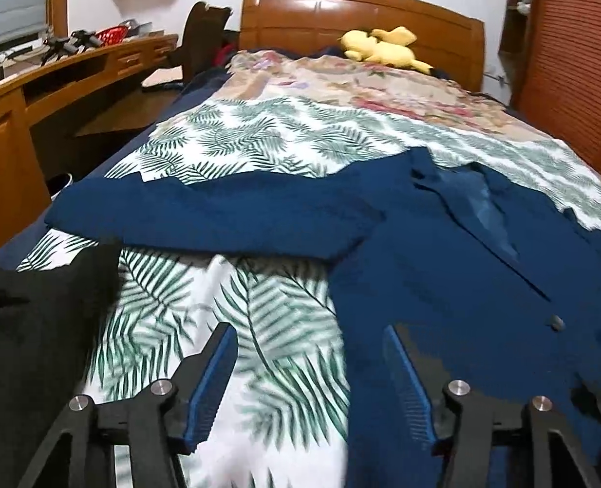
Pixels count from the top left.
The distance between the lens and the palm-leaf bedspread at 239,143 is 488 millimeters.
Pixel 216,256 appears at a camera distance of 262 millimeters.
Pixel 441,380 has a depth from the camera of 73 millimeters.
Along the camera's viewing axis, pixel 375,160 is 434 millimeters out.
